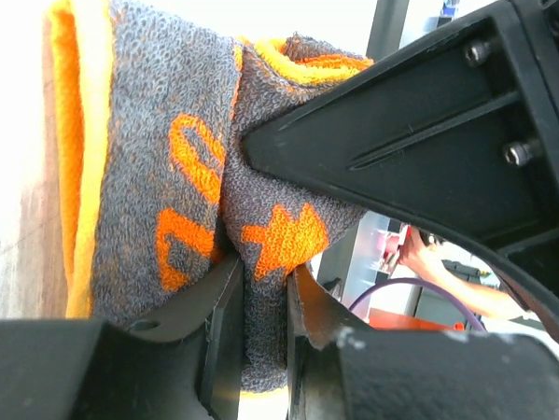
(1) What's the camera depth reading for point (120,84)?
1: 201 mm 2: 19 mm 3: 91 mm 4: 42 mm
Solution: 3
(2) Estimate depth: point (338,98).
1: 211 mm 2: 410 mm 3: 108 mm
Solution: 3
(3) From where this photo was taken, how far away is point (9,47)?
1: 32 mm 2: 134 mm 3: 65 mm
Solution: 3
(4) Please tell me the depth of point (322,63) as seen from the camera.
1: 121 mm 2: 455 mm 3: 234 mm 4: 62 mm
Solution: 1
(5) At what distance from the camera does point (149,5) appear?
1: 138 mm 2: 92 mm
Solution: 2
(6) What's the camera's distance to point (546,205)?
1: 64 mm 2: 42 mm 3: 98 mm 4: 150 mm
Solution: 3
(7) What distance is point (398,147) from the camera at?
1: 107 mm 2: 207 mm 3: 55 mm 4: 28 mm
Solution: 1
